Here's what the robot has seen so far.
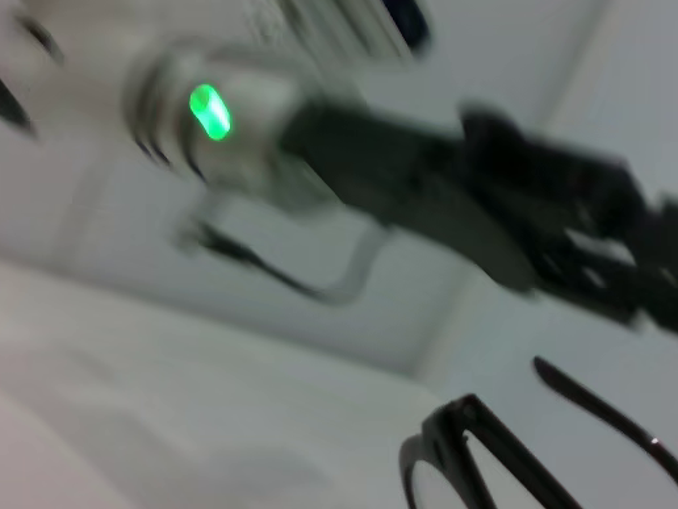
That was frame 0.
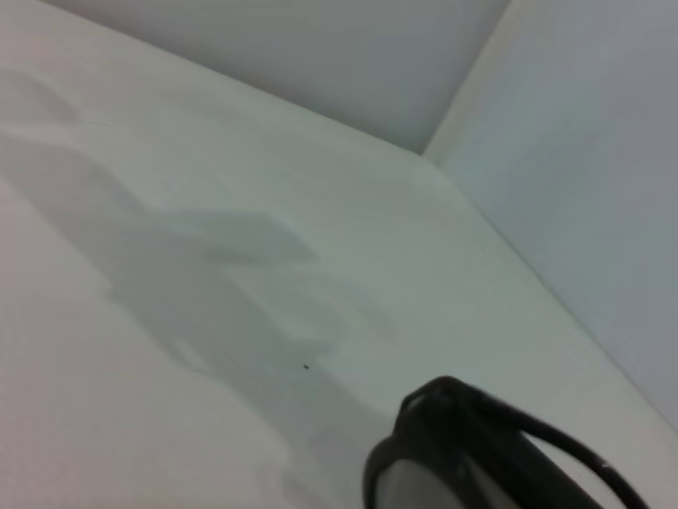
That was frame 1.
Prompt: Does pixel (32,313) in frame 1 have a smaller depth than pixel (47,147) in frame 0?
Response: Yes

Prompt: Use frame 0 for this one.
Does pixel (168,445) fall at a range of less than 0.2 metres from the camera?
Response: No

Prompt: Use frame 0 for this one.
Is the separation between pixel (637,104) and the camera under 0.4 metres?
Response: No

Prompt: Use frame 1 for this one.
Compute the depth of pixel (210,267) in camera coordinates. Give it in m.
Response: ~0.378 metres

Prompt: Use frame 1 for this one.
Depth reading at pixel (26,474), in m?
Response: ~0.232 metres

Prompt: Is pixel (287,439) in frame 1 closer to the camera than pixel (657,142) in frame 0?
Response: Yes

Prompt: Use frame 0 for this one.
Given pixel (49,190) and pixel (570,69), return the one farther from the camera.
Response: Pixel (570,69)

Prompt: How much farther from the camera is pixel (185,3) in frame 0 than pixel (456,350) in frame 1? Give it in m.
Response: 0.219 metres

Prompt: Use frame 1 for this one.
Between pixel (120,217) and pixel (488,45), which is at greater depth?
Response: Pixel (488,45)

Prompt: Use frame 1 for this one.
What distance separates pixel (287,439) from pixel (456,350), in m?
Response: ~0.157 metres

